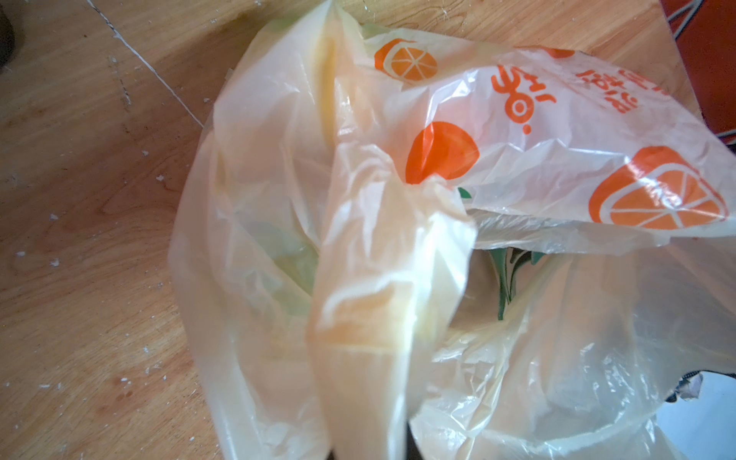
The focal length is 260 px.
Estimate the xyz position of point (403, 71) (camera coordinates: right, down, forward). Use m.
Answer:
(0.014, -0.068, 0.125)

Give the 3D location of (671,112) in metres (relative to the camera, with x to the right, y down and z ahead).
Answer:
(0.154, -0.052, 0.133)

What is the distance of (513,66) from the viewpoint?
0.405 feet

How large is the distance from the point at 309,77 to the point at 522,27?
28.1cm

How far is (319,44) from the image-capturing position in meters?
0.124

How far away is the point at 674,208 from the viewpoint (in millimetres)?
112

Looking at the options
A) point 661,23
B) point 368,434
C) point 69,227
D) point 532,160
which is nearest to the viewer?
point 368,434

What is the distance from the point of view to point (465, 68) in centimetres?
12.1

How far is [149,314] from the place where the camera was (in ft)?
0.602

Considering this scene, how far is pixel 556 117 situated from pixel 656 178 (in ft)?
0.161

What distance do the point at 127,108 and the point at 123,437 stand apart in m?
0.214

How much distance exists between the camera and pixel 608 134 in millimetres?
114

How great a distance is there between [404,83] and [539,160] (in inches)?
2.72

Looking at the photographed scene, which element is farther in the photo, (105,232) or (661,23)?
(661,23)

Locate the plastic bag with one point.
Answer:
(367, 317)

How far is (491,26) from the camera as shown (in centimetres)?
26.7

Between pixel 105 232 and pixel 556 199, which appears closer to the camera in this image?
pixel 556 199

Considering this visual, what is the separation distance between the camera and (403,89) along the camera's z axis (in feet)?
0.384
